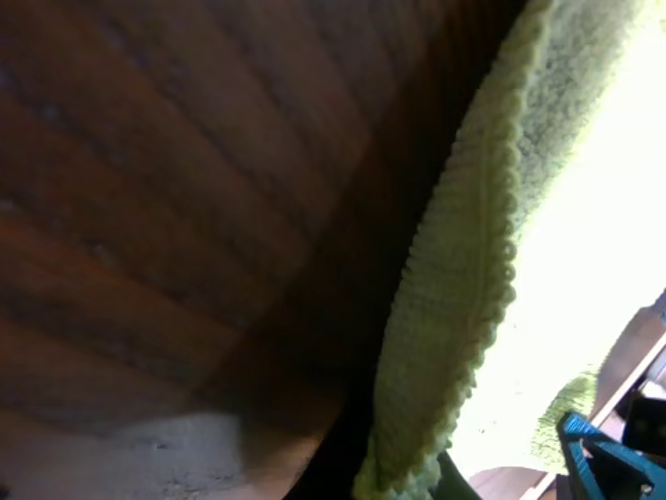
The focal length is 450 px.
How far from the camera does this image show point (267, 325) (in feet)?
0.211

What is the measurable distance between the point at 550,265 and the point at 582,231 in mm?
13

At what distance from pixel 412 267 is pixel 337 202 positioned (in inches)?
0.85

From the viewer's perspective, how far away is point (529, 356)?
0.163 m

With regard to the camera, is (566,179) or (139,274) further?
(566,179)

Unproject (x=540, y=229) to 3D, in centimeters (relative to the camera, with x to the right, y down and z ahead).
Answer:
(4.8, -0.5, 10.1)

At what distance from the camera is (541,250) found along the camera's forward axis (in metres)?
0.108

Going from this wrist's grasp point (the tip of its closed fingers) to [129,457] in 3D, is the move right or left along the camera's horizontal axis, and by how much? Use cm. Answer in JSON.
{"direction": "left", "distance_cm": 3.4}

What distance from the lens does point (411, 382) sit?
71 mm

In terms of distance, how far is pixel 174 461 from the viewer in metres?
0.069

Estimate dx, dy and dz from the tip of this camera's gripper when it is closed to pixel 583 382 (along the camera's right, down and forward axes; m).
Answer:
(0.147, 0.048, 0.169)

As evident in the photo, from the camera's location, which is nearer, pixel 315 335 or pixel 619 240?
pixel 315 335

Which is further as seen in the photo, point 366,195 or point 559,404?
point 559,404

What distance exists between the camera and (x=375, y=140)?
2.22 inches

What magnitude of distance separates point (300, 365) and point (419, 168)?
3.8 cm

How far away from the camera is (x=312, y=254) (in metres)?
0.062

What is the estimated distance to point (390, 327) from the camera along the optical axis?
0.255ft

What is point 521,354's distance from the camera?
15.5 cm

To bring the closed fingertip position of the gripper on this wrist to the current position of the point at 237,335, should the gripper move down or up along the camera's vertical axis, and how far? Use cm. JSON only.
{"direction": "up", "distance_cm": 2.2}

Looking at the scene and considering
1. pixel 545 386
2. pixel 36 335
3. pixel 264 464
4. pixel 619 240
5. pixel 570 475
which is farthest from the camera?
pixel 570 475

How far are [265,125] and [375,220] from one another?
0.081ft

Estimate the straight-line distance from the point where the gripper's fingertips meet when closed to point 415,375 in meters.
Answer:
0.029

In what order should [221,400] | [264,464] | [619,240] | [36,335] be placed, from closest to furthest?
[36,335]
[221,400]
[264,464]
[619,240]

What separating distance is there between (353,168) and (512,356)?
0.119 metres

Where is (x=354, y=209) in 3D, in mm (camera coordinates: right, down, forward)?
(3, -6, 61)

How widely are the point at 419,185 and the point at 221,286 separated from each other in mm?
32

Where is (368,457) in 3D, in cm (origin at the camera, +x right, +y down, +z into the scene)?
(0.6, 3.4, 7.4)
